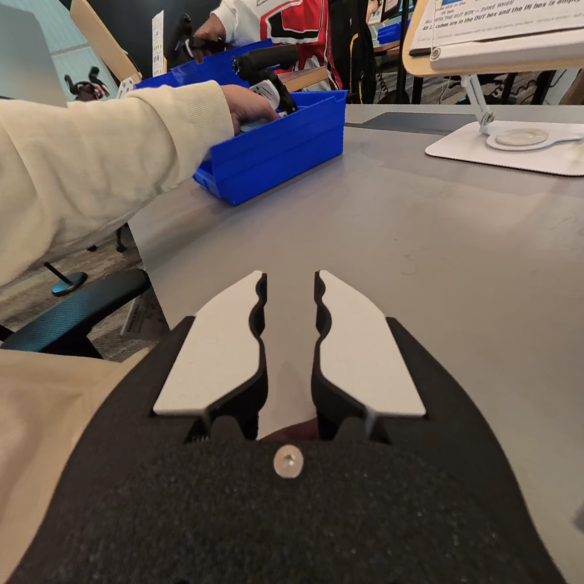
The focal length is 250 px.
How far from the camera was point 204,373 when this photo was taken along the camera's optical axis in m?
0.071

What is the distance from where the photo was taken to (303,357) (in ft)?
0.685

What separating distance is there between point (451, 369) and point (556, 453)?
6.2 cm

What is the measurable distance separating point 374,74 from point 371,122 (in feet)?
3.553

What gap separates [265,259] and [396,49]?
2845mm

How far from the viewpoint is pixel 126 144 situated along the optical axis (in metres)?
0.302

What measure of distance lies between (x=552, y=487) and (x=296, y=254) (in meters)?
0.269

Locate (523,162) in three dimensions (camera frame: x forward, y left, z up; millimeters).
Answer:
(339, -320, 180)

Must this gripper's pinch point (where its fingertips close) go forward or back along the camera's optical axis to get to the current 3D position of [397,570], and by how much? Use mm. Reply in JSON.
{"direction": "back", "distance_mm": 106}

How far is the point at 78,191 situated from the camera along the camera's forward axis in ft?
0.954

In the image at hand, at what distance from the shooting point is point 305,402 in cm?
18.3

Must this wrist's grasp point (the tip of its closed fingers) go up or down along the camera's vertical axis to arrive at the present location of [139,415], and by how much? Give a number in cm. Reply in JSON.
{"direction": "down", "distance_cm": 4.0}

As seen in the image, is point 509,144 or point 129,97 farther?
point 509,144

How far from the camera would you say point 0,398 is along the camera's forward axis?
22.6cm

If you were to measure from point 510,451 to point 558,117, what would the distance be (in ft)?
1.908

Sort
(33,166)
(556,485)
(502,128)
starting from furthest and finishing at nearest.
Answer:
(502,128)
(33,166)
(556,485)

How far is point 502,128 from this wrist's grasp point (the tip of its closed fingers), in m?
0.522

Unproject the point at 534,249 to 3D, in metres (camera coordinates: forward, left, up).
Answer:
(0.237, -0.234, 0.041)

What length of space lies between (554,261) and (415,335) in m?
0.153

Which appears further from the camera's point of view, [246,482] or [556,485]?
[556,485]

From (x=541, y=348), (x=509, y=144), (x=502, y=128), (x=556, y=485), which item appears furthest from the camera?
(x=502, y=128)

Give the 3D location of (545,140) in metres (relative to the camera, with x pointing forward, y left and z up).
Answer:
(0.356, -0.368, 0.219)

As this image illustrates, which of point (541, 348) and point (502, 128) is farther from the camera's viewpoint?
point (502, 128)

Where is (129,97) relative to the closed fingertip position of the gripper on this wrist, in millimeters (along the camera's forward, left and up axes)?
(166, 205, 236)

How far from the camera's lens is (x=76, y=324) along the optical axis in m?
0.359

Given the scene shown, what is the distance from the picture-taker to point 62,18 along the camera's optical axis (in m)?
3.006

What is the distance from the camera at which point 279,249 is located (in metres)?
0.326
